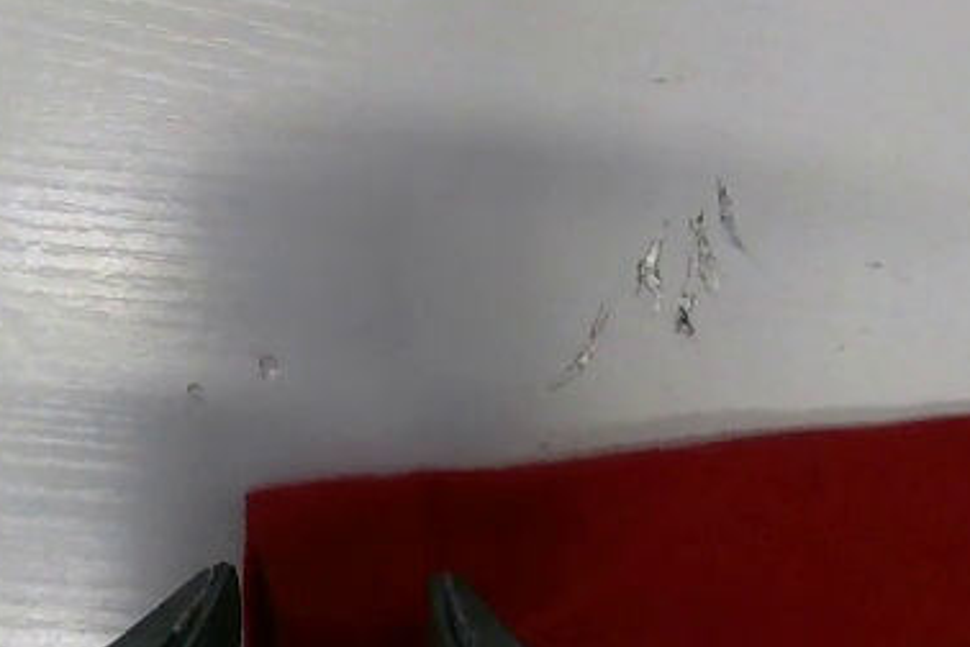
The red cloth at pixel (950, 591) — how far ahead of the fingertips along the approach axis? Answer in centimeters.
1.6 cm.
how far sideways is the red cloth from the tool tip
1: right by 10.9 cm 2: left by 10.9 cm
1
